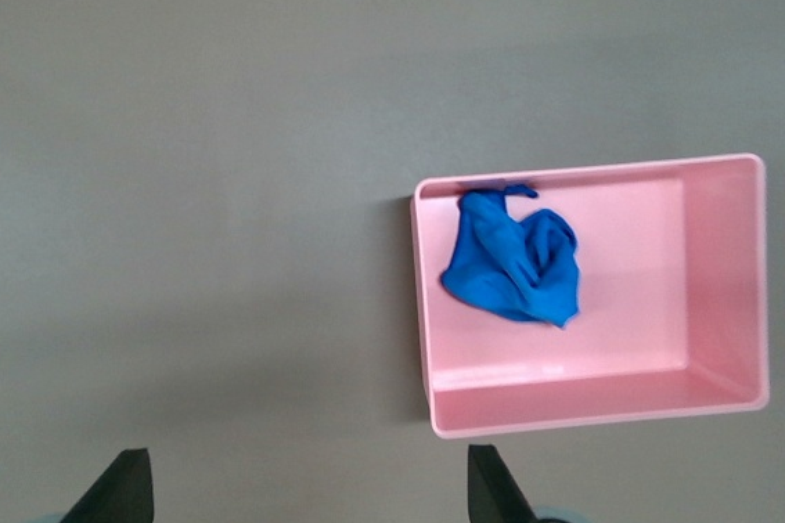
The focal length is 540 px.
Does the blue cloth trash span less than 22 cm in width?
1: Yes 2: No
1
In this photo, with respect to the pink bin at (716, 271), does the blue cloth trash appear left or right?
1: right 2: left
2
